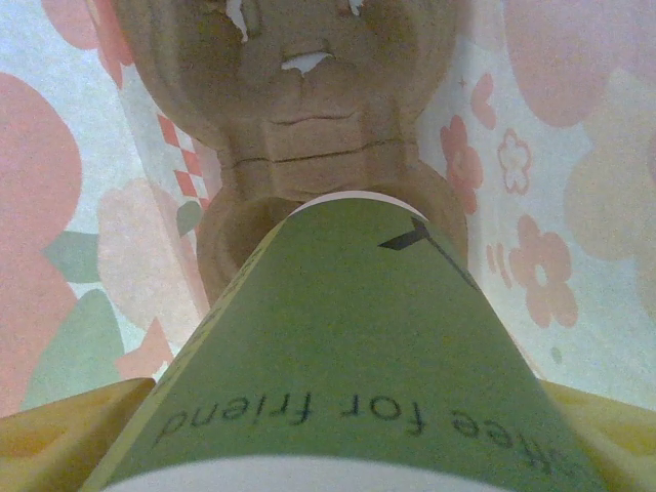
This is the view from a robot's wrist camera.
far object pixel column 571, row 362 vs the small green paper cup at pixel column 349, row 338:
pixel column 571, row 362
greater camera distance (pixel column 445, row 270, pixel column 511, row 111):
pixel column 511, row 111
pixel column 642, row 163 camera range:
183 millimetres
the small green paper cup at pixel column 349, row 338 → pixel column 445, row 270 length:
33 millimetres
pixel column 642, row 154 distance to camera:
182 millimetres
